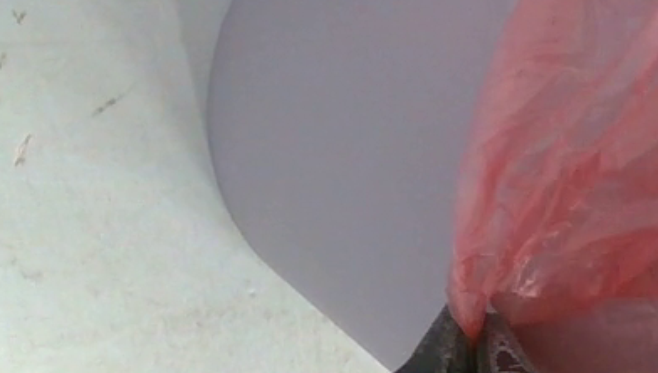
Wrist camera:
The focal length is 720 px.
The photo places the spot at pixel <600, 126> at a depth of 6.0 inches.
The spot at pixel <34, 241> sits 10.8 inches from the camera.
The distance between the lens and the spot at pixel <331, 49> is 8.9 inches.
Between the spot at pixel <198, 158> and the spot at pixel <511, 304>, the object deeper in the scene is the spot at pixel <198, 158>.
The spot at pixel <51, 59> is at a depth of 10.4 inches.
The 3D distance between the spot at pixel <331, 49> and the spot at pixel <34, 241> comes to 5.1 inches.
The distance from the camera to the spot at pixel <569, 232> comes out to 5.7 inches.
